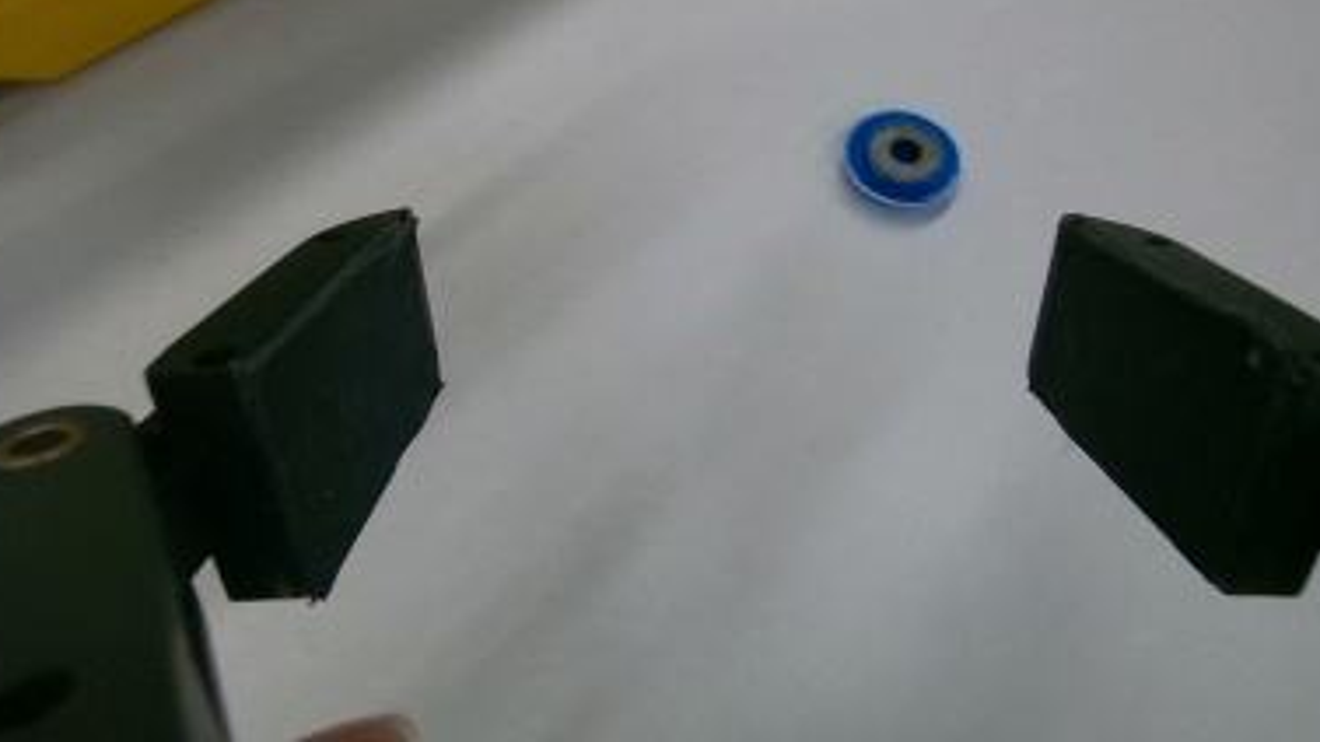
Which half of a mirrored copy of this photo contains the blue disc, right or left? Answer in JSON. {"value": "left"}
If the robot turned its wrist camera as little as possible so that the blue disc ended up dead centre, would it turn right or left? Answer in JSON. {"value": "right"}
